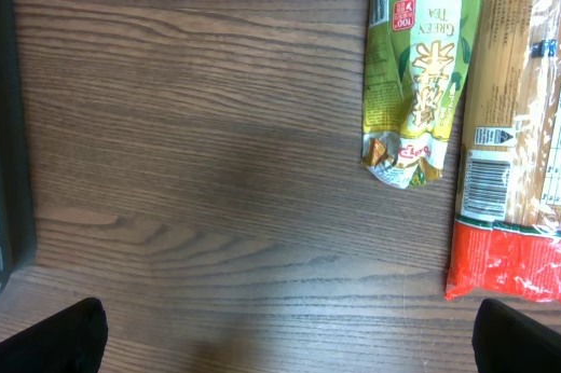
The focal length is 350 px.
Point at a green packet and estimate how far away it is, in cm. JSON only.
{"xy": [423, 30], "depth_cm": 18.6}
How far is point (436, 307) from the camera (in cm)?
27.6
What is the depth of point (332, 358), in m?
0.301
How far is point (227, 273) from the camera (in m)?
0.295
